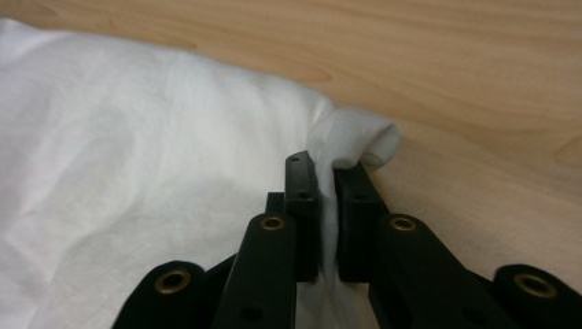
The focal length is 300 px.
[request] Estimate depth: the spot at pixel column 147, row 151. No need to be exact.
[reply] 15 cm.
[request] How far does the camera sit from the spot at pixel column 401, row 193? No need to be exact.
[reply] 12 cm.
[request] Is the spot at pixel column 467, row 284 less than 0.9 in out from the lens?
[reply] Nope.
